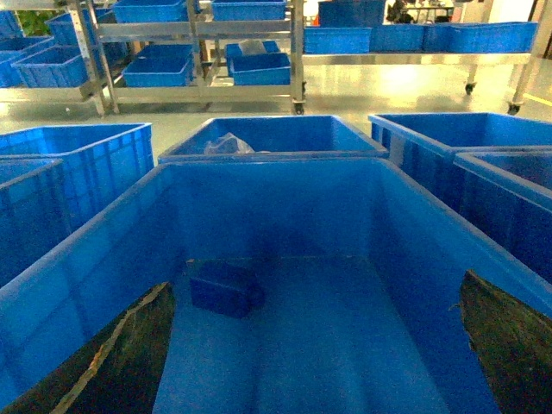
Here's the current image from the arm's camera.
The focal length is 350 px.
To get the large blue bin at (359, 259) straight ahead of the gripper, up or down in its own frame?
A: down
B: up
A
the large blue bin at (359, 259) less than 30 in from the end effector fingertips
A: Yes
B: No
A
